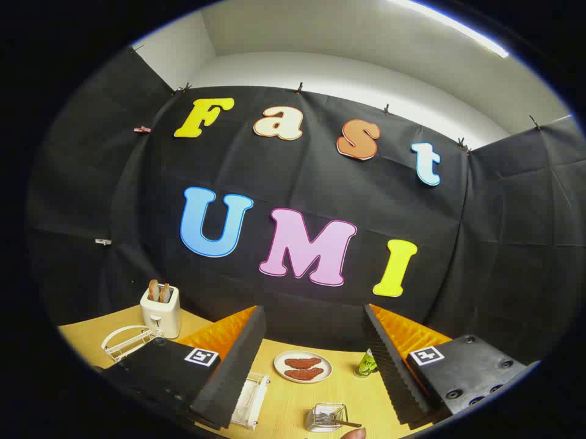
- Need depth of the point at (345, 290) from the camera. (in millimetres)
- 766 mm
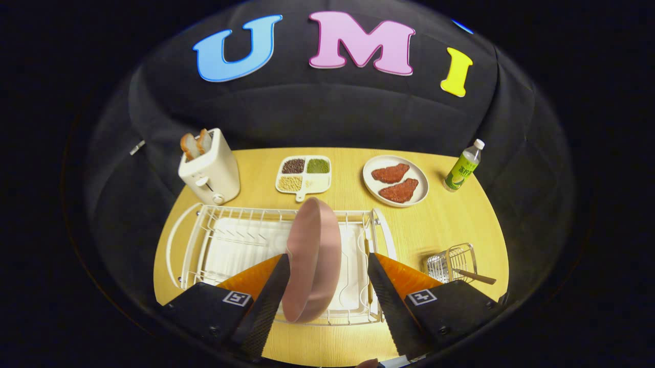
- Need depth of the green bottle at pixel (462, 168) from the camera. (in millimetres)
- 378 mm
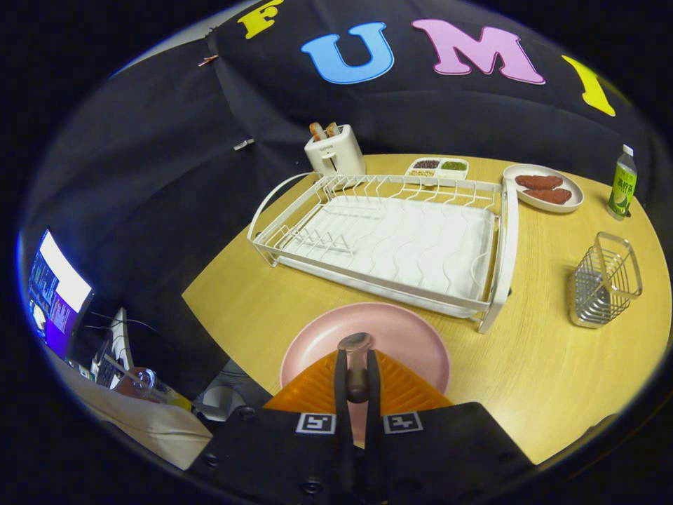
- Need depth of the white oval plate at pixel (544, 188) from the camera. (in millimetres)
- 333 mm
